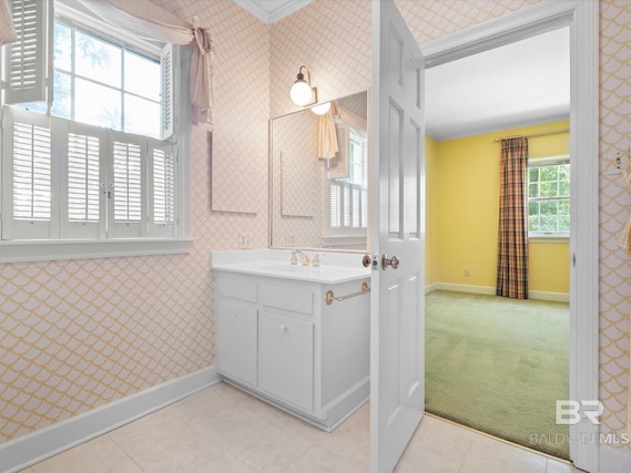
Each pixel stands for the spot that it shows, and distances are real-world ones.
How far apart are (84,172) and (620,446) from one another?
9.29 ft

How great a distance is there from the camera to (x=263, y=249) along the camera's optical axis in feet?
8.60

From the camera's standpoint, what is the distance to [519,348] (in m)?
2.94

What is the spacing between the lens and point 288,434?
1721 millimetres

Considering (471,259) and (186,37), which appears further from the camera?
(471,259)

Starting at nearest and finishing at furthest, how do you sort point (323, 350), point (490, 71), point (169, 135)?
1. point (323, 350)
2. point (169, 135)
3. point (490, 71)

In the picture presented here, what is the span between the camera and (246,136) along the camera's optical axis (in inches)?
98.1

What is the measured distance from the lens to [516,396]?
6.89 feet

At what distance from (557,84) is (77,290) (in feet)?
16.0

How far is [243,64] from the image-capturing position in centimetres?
246

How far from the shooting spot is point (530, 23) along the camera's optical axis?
1.58 meters

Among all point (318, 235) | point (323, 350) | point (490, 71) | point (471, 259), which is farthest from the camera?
point (471, 259)

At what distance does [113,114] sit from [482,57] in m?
3.17

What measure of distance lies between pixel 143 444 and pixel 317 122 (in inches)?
87.9

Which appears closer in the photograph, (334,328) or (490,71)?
(334,328)

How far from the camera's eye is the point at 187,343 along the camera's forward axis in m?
2.16

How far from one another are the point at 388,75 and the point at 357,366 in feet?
5.21

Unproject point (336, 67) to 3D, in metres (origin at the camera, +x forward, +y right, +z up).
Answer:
(2.30, 0.15, 1.20)

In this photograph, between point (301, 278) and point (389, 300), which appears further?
point (301, 278)

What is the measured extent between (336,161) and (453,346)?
2.04m

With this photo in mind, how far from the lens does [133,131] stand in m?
1.93

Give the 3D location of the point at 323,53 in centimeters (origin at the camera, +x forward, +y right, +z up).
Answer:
(236, 6, 133)

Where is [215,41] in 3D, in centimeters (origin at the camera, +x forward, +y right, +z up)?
(228, -71, 138)
